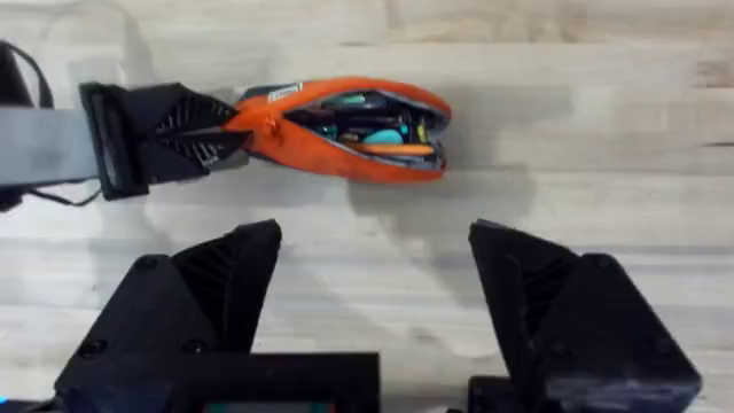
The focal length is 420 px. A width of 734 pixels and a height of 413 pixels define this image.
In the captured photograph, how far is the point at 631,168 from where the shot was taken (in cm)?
44.7

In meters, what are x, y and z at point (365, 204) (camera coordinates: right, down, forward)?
(-0.008, 0.005, 0.477)

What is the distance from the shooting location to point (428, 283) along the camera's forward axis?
19.09 inches

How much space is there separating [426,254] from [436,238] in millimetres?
22

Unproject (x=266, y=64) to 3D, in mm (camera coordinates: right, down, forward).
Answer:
(-116, -150, 463)

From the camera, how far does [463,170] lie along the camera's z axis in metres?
0.462

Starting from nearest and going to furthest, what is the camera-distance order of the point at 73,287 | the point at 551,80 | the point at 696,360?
1. the point at 551,80
2. the point at 696,360
3. the point at 73,287

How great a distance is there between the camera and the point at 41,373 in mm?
549

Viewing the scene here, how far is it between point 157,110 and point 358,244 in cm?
24.6

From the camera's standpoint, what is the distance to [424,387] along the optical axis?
0.505 metres

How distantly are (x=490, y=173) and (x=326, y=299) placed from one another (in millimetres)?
239

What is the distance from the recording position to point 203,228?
0.498m

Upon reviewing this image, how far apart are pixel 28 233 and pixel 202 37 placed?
0.330 metres

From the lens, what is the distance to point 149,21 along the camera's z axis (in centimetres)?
46.7

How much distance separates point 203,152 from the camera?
0.390m

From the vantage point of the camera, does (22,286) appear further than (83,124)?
Yes

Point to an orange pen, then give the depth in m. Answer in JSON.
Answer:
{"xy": [384, 147], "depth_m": 0.417}

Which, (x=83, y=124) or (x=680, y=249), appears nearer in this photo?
(x=83, y=124)
